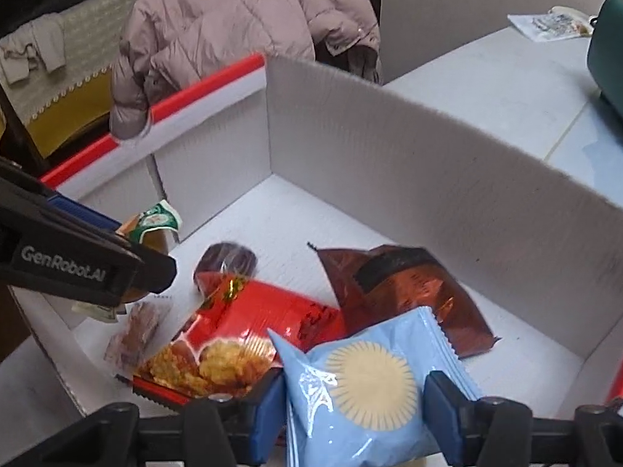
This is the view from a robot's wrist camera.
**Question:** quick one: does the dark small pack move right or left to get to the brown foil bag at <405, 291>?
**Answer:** Right.

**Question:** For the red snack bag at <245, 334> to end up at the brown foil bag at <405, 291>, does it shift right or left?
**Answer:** Right.

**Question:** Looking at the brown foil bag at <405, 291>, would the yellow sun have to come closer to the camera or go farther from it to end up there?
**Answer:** Farther.

